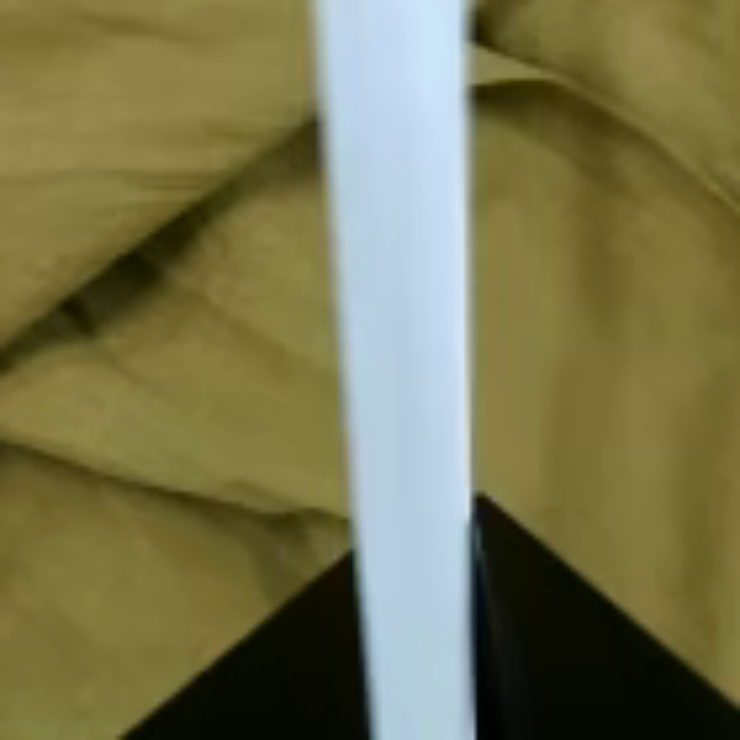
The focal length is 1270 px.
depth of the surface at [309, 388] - 27.5 cm.
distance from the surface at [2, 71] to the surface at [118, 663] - 12.3 cm.
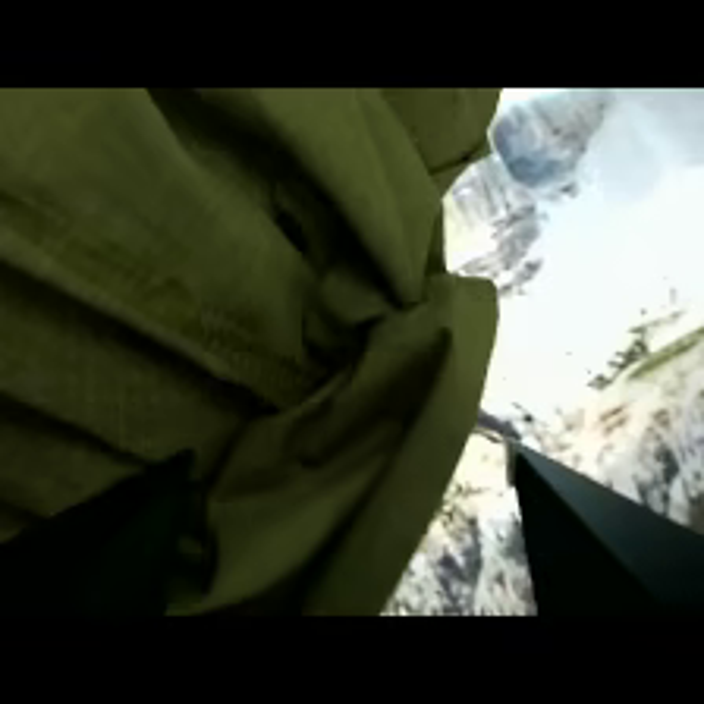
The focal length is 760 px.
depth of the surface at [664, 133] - 22.3 cm.
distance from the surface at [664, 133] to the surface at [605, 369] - 7.2 cm.
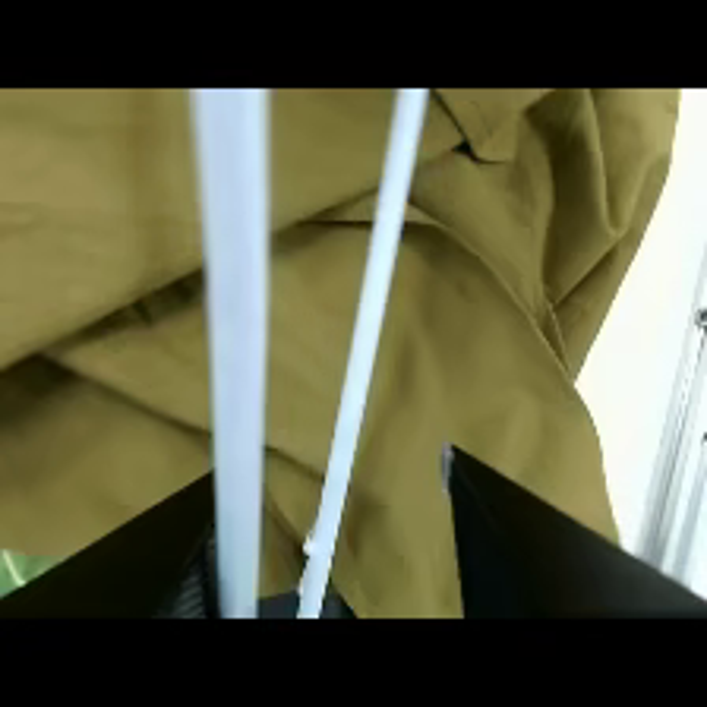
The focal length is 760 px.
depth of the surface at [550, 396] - 32.9 cm.
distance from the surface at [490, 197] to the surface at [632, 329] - 10.6 cm.
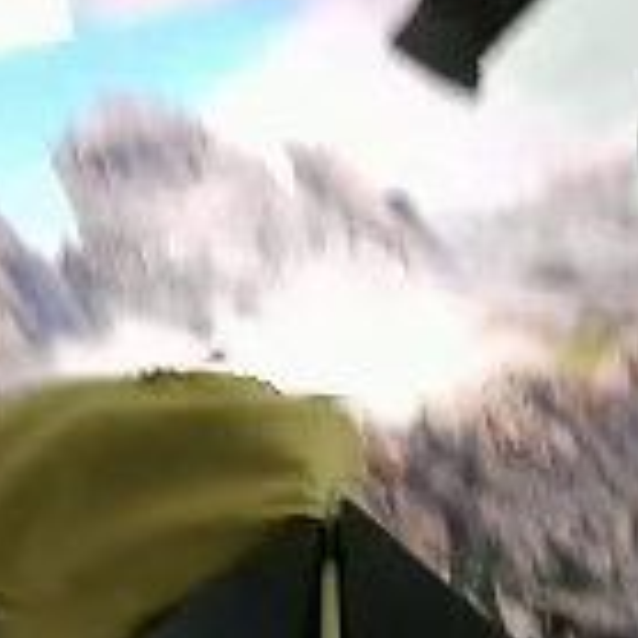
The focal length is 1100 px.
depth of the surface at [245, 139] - 89.6 cm.
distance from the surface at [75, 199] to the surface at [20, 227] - 4.9 cm.
